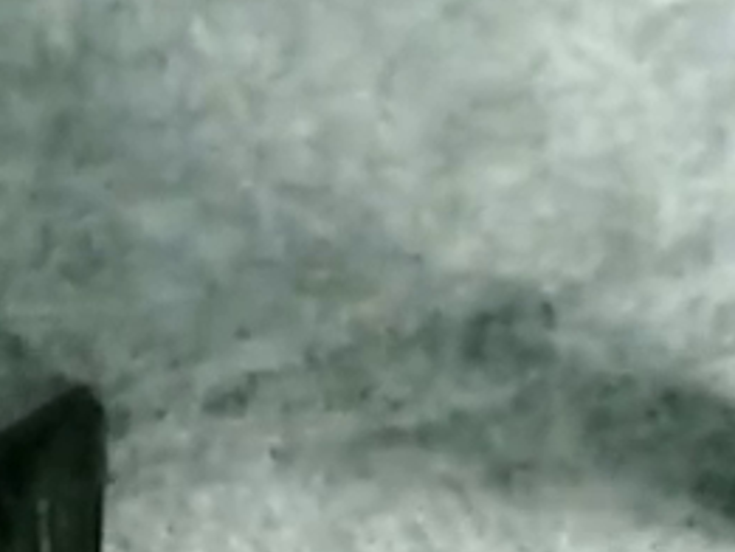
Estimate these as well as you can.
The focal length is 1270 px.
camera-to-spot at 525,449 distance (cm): 11.2
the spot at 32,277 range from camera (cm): 9.8
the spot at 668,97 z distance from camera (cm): 9.6
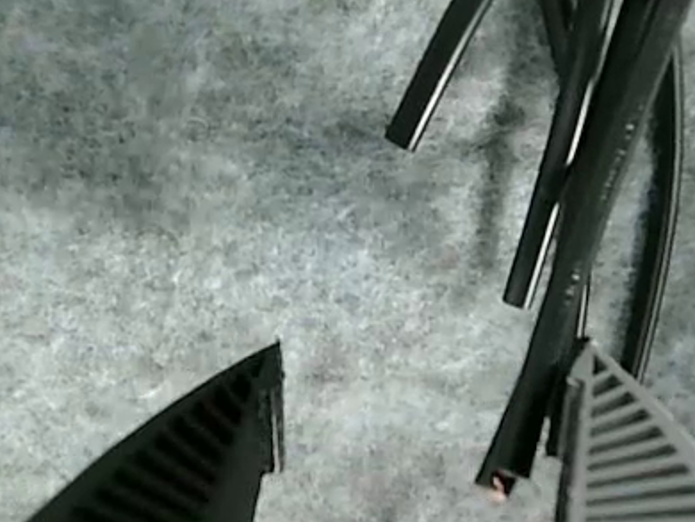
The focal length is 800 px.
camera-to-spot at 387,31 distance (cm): 13.1
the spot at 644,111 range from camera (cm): 12.1
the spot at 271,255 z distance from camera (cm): 14.5
